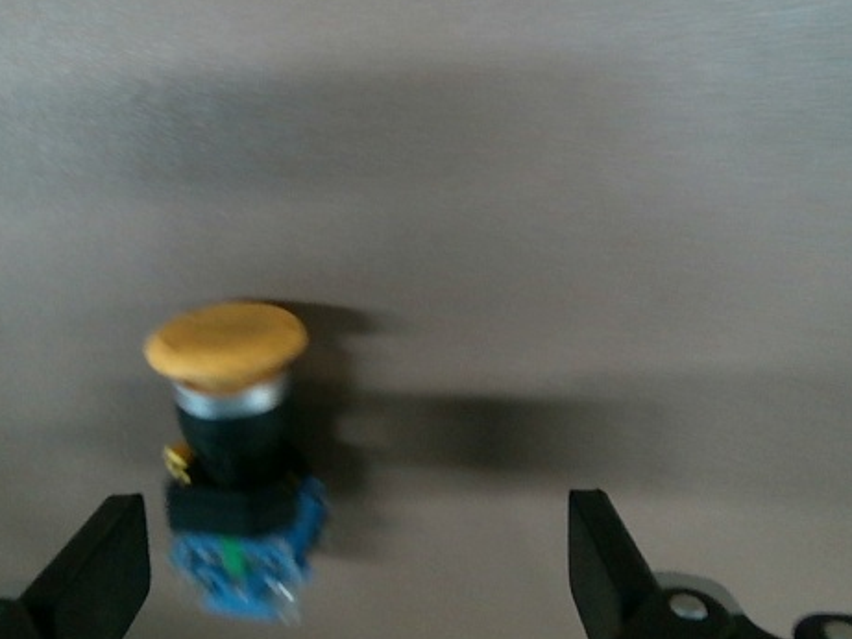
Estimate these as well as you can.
Please report the distance between the fingertips and the yellow button located at 222,348. 0.048 meters.
